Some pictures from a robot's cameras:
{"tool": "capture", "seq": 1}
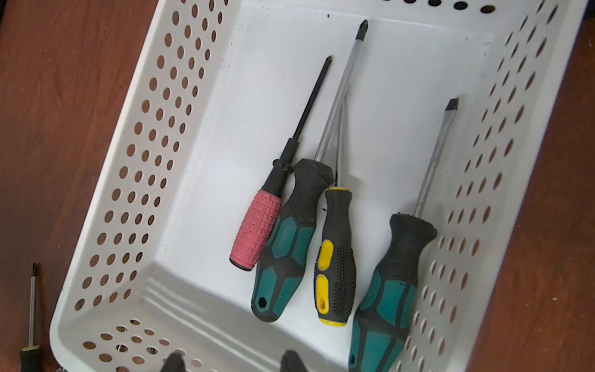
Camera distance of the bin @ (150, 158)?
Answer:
around 8.5 in
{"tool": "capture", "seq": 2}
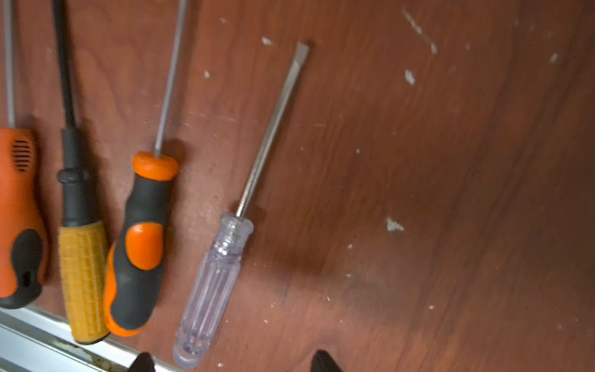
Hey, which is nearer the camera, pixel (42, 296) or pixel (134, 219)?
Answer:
pixel (134, 219)
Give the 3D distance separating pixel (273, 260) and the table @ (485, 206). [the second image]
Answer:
around 3.4 in
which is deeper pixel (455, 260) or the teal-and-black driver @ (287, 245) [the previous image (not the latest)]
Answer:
the teal-and-black driver @ (287, 245)
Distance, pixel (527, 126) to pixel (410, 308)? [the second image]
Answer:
around 3.2 in
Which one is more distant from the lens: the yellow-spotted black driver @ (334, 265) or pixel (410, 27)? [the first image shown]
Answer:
pixel (410, 27)
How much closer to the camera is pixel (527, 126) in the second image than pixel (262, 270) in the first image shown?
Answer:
3.1 in
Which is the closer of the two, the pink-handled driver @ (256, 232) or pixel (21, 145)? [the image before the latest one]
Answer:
the pink-handled driver @ (256, 232)
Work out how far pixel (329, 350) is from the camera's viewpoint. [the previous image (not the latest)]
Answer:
around 9.0 in
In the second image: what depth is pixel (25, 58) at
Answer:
around 5.1 in
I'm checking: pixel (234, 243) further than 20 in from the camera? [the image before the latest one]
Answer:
no
